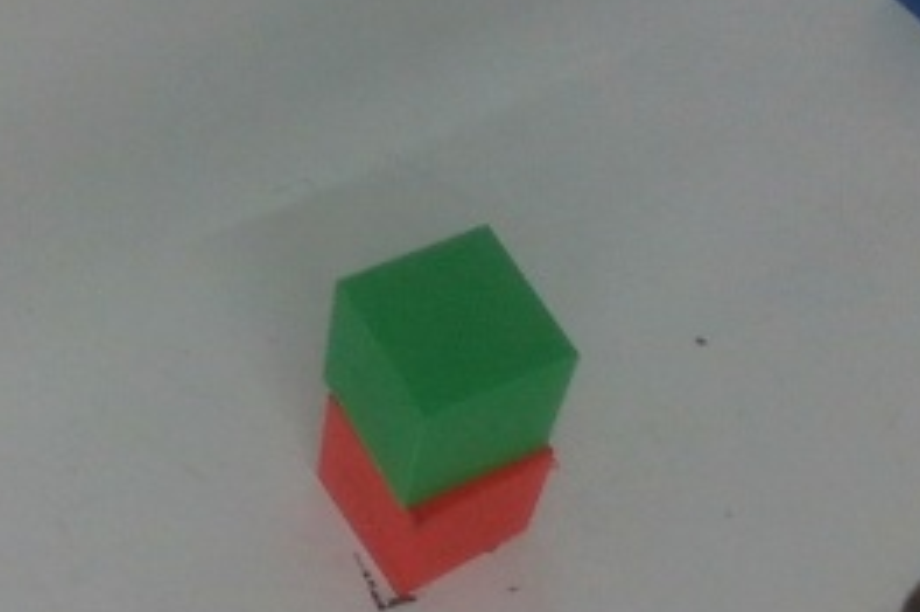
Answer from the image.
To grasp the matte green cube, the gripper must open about 6.4 centimeters.
